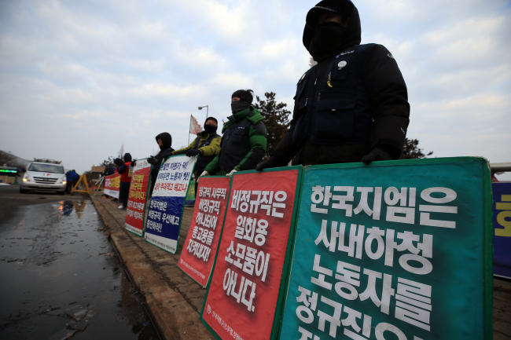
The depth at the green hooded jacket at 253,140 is 2.8 meters.
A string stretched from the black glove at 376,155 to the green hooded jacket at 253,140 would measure 1.6 meters.
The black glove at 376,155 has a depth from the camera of 1.3 meters.
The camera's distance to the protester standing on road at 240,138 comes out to 2.9 meters.
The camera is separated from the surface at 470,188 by 1.1 meters.
